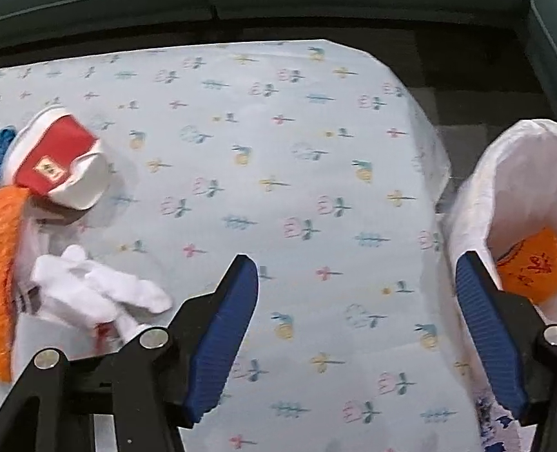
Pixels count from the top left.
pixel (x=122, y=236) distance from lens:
29.7 centimetres.
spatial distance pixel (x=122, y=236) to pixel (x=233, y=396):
14.4 centimetres.
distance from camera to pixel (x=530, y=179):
34.9 centimetres.
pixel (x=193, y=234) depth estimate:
29.6 centimetres.
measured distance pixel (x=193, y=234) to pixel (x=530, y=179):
33.0 centimetres.
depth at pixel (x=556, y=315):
39.6 centimetres.
